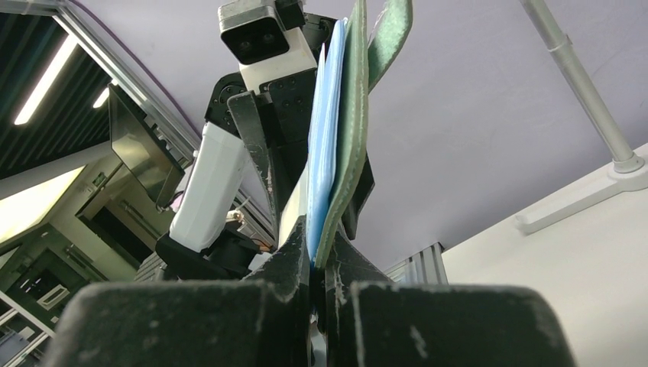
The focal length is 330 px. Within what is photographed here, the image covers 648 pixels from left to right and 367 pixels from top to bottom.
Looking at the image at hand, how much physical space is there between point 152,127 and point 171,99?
7.5 centimetres

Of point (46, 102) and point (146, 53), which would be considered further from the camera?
point (46, 102)

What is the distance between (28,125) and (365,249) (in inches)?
147.60

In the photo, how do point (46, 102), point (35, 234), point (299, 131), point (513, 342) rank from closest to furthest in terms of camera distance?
point (513, 342) → point (299, 131) → point (46, 102) → point (35, 234)

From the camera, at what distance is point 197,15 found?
2.093ft

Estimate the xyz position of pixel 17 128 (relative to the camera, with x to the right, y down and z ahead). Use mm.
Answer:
(-2796, -518, 3003)

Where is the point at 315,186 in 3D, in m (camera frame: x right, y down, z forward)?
(-0.002, 0.001, 0.097)

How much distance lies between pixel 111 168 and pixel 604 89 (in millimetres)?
5100

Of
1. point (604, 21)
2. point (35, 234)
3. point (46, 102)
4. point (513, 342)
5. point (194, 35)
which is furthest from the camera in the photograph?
point (35, 234)

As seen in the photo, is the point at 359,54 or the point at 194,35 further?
the point at 194,35

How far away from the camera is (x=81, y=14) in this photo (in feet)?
2.21

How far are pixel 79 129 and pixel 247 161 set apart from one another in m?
4.45

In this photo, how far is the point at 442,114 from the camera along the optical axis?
0.63 meters

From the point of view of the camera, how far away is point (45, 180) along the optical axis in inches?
145.05

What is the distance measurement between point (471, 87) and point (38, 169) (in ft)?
15.24

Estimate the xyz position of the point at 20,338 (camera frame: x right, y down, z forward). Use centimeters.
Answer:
(-251.6, 128.0, 273.9)

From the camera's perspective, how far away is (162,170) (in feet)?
2.22

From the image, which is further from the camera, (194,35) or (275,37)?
(194,35)

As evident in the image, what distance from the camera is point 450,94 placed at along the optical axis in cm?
61.5

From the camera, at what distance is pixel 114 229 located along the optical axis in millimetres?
4572

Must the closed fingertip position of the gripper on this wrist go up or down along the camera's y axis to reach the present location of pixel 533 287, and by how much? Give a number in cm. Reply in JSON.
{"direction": "down", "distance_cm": 13.8}

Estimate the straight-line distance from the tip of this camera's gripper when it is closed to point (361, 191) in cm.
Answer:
12.5

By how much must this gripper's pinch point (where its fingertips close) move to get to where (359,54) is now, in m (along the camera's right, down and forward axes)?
(0.013, -0.057, -0.047)

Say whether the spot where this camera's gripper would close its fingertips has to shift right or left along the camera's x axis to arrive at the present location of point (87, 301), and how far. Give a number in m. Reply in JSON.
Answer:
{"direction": "left", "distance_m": 0.022}

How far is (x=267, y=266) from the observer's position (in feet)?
0.29

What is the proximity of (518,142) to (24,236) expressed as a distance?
18.113 ft

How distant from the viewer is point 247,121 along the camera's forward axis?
0.25 m
